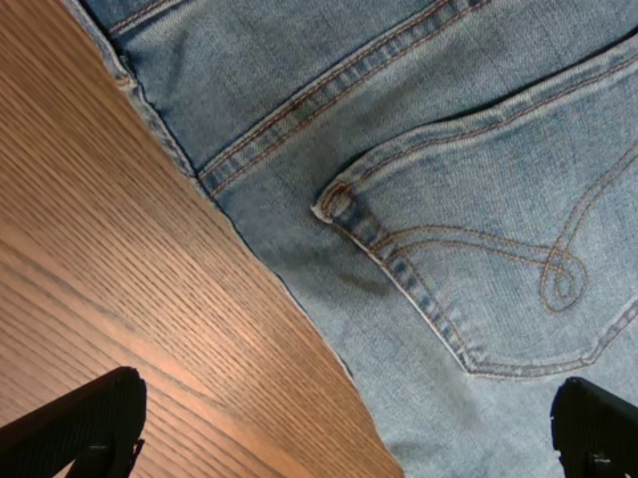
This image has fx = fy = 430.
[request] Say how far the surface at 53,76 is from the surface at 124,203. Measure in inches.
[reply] My estimate is 2.2 in.
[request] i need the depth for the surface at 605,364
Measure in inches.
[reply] About 8.6 in.
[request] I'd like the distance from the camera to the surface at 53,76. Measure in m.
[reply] Maybe 0.183 m.
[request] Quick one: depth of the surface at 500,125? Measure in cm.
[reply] Maybe 17.9 cm.
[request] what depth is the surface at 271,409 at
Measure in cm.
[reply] Its depth is about 23.4 cm.
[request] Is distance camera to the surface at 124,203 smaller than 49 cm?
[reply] Yes.
